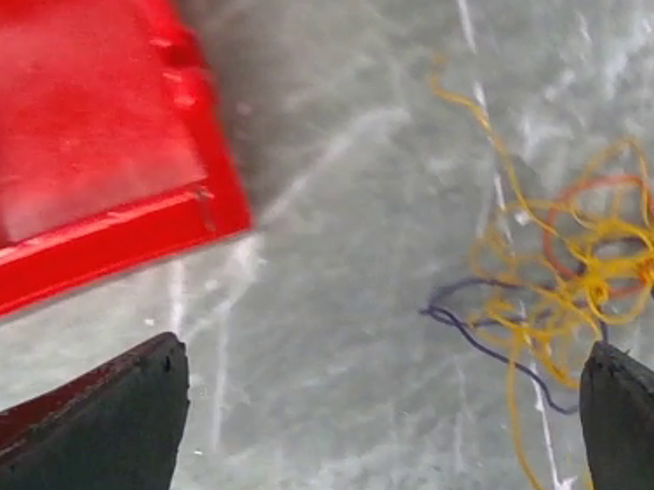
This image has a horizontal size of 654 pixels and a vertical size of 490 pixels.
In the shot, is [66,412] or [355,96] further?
[355,96]

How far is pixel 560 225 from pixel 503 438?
0.099m

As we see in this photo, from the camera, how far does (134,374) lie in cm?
12.3

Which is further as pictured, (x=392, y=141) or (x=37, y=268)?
(x=392, y=141)

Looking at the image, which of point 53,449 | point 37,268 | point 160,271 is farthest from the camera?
point 160,271

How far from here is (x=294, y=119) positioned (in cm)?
32.0

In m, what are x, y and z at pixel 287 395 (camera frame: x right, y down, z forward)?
(-0.016, 0.064, 0.320)

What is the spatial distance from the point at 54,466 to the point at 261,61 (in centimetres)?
24.6

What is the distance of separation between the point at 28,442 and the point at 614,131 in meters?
0.297

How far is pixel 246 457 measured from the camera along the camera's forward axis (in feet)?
1.046

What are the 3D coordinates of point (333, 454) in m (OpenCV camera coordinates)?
(0.003, 0.090, 0.321)

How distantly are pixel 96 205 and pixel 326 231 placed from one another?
0.303 feet

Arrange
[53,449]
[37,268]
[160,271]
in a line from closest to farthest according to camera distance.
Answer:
[53,449], [37,268], [160,271]

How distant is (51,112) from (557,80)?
0.697ft

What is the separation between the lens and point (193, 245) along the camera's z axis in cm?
28.8

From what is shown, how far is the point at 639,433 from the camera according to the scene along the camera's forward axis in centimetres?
10.4

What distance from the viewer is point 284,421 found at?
1.049 ft

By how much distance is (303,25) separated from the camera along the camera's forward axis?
1.052 ft

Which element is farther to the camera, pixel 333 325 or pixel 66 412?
pixel 333 325

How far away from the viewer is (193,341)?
0.318 metres

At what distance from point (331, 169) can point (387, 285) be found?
5.5 centimetres

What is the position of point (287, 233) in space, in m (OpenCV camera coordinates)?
(-0.015, -0.005, 0.320)

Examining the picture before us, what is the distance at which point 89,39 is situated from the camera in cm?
31.3
